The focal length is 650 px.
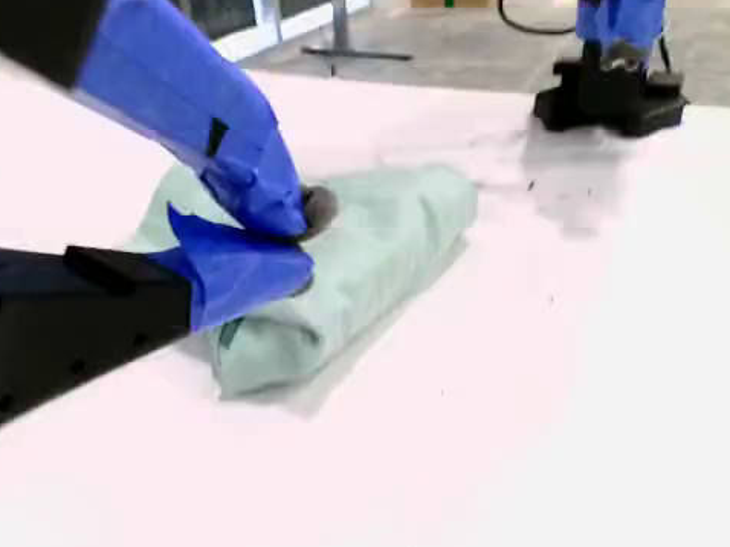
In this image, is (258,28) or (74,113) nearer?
(74,113)

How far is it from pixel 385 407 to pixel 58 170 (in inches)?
14.17

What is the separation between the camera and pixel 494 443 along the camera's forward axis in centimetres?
22.9

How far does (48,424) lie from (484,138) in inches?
17.61

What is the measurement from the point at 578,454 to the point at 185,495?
0.129 meters

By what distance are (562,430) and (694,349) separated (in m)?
0.089

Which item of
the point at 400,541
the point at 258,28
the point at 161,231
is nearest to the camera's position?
the point at 400,541

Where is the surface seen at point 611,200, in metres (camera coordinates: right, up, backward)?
(0.167, 0.054, -0.443)

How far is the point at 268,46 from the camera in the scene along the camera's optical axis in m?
3.493

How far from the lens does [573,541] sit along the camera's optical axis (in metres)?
0.193

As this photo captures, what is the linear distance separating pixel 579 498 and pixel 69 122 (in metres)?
0.567

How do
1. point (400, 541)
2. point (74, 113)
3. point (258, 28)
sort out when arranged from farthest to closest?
point (258, 28), point (74, 113), point (400, 541)

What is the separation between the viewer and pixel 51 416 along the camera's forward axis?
0.796 feet

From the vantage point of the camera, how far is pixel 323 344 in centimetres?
23.2

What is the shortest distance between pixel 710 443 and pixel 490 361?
0.084 meters

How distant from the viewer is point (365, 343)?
286 millimetres

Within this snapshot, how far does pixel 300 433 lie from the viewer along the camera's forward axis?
0.234 m

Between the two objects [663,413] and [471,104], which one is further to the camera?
[471,104]

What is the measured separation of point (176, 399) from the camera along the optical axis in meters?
0.251

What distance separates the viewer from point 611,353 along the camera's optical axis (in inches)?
11.04

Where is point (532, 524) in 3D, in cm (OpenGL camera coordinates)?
(5.0, -8.2, -19.9)

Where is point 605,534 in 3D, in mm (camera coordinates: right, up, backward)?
(71, -84, -196)
